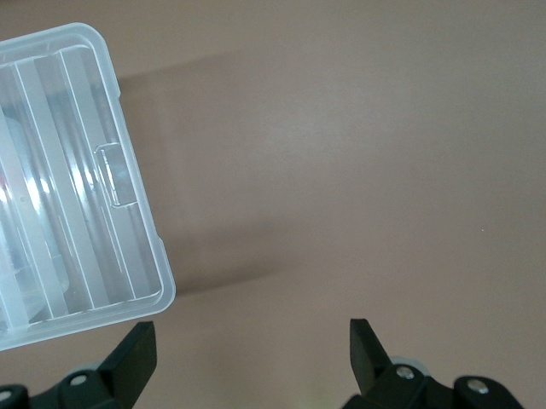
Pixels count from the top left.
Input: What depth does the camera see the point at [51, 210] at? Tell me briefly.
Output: 617 mm, roughly.
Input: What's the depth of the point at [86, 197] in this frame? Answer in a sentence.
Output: It's about 606 mm away.
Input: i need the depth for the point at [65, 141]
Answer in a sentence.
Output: Its depth is about 591 mm.
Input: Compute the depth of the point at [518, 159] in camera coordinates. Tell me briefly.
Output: Roughly 613 mm.
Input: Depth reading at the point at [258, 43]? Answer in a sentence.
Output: I'd say 592 mm.
